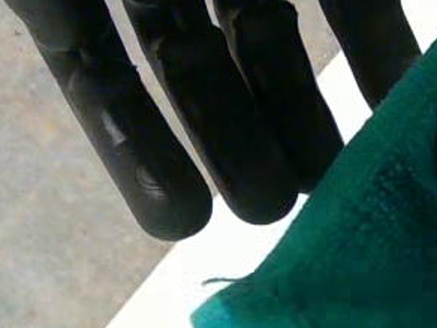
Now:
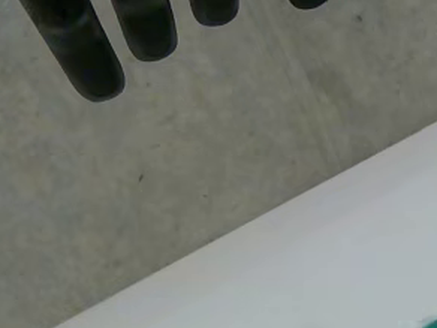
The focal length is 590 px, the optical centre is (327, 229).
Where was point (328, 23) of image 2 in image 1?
out of view
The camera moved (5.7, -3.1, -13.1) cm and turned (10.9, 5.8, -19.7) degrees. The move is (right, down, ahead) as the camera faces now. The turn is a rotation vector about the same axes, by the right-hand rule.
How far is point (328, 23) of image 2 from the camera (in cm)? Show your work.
In image 1: out of view, so can't triangulate
Depth ≈ 67.5 cm
